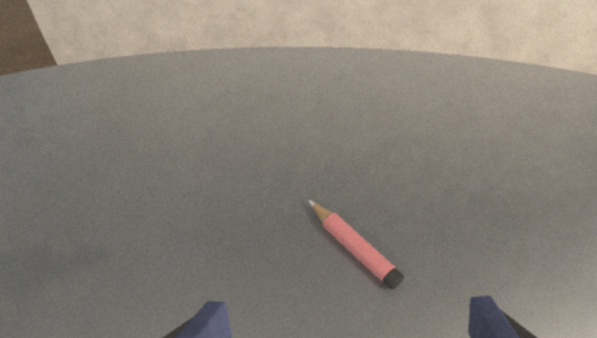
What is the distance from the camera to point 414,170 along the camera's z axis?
0.419 meters

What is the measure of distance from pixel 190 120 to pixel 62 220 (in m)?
0.203

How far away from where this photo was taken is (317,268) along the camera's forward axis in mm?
361

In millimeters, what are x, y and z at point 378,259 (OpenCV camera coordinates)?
(70, 81, 341)

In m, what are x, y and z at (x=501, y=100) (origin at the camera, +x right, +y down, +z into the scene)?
(0.269, -0.097, 0.479)

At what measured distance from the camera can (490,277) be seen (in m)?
0.334

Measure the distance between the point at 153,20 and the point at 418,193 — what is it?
668mm

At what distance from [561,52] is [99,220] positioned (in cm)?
88.8

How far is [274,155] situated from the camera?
449mm

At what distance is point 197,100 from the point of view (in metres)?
0.519

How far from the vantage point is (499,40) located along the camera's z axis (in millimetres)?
710

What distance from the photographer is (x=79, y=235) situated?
0.407m

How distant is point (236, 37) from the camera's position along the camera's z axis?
0.795 meters
